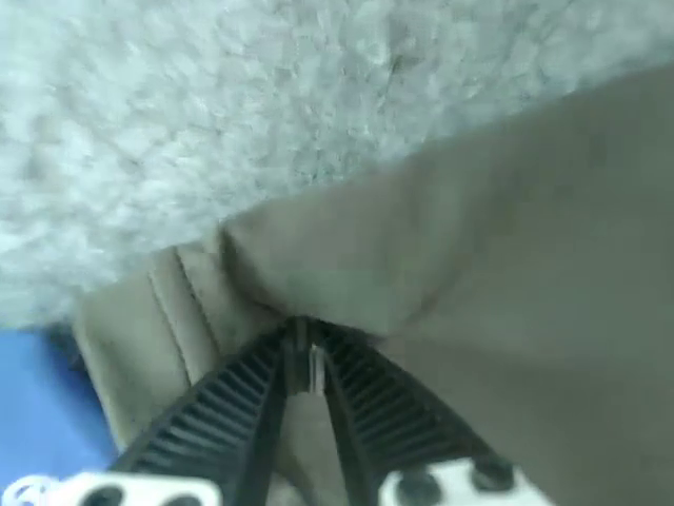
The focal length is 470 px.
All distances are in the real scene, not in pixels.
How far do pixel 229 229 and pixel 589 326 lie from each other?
9.5 centimetres

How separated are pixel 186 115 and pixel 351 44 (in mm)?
44

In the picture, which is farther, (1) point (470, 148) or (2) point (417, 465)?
(1) point (470, 148)

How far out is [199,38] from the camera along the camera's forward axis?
113 mm

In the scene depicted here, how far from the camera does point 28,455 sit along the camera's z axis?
10.9 cm

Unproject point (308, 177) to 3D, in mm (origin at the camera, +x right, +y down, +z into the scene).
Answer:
(-7, -20, 121)

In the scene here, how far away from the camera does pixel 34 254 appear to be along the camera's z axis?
0.418ft

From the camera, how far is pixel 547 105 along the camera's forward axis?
0.12 metres

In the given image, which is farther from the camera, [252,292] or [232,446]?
[252,292]

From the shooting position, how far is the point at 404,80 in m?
0.12

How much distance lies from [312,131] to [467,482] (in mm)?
84

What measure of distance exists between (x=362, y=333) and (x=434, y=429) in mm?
42

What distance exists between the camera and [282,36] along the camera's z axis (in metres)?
0.11

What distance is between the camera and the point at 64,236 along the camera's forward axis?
0.414ft

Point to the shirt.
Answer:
(506, 233)

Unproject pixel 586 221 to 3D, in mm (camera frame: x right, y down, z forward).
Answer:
(62, -8, 118)

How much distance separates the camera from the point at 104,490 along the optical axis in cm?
7.0
